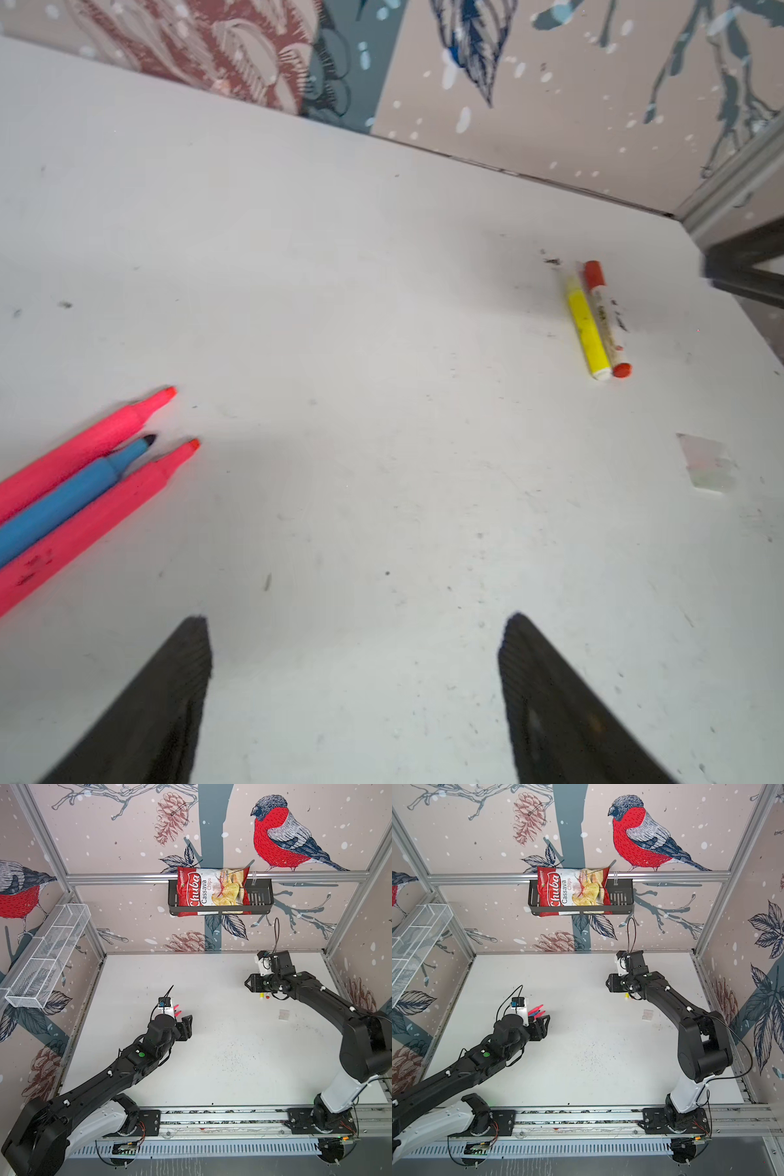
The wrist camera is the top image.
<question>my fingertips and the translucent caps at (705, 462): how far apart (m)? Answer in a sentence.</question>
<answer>The translucent caps at (705, 462) lies roughly 0.448 metres from the fingertips.</answer>
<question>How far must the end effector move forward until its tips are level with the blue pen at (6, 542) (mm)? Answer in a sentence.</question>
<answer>Ignoring sideways offset, the blue pen at (6, 542) is ahead of the fingertips along the gripper's axis by 78 millimetres.</answer>
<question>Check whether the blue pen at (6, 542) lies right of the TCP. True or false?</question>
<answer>false</answer>
